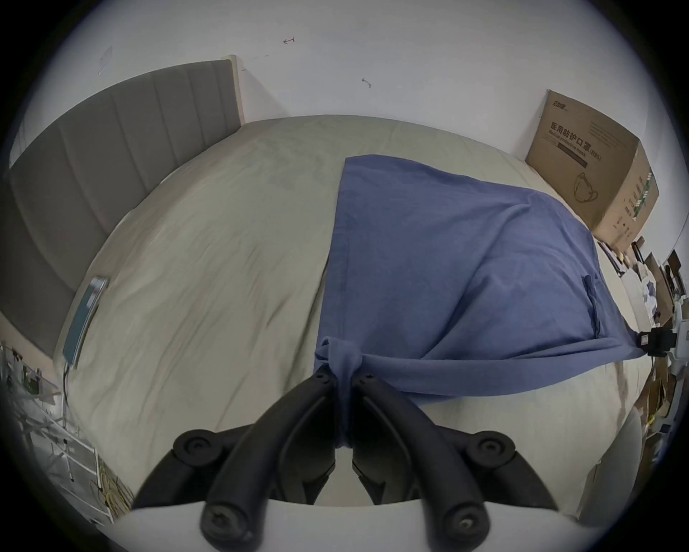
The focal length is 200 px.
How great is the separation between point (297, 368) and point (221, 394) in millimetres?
65

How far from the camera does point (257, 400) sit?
0.394 ft

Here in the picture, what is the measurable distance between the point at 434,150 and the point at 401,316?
52.2 centimetres

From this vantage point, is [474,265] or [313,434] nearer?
[313,434]

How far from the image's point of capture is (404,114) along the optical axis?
69.4cm

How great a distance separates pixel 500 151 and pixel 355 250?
41.49 inches

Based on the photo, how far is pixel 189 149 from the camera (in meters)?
0.448

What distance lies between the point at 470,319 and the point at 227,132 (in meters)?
0.980

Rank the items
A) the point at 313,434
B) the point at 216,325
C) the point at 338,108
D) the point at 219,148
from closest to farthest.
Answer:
1. the point at 313,434
2. the point at 216,325
3. the point at 219,148
4. the point at 338,108

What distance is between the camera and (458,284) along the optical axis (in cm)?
18.5

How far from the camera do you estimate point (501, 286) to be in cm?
18.0

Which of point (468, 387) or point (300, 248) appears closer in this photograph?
point (468, 387)

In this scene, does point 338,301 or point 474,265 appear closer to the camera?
point 338,301

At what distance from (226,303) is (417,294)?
0.177 meters

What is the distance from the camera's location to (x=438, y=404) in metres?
0.127

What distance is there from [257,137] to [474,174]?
2.070 feet

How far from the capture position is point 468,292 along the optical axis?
180 millimetres

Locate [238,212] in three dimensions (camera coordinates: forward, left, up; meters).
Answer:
(0.251, 0.148, 0.089)

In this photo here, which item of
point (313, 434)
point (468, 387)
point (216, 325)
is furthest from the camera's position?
point (216, 325)

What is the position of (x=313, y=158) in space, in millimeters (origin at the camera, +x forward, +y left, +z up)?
(365, 64, 239)

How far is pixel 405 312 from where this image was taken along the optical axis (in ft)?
0.547

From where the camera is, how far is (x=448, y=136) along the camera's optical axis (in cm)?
62.7

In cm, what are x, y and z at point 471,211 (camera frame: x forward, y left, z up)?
(26.6, -19.6, 10.2)
